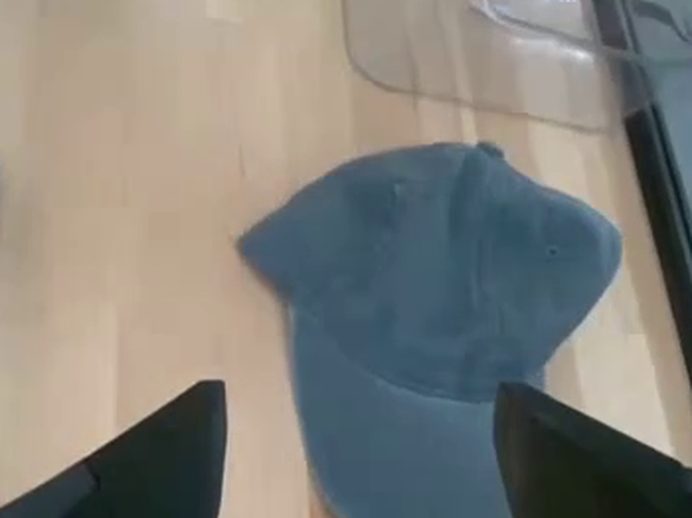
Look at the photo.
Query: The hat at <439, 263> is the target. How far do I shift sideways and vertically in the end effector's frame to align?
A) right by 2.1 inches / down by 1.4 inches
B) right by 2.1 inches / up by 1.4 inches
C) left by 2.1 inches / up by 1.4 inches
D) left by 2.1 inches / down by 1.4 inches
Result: A
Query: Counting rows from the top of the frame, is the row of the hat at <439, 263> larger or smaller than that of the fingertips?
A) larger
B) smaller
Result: B
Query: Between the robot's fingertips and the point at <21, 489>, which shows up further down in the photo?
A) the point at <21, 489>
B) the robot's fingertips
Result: A
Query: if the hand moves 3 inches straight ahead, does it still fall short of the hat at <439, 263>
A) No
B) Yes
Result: B
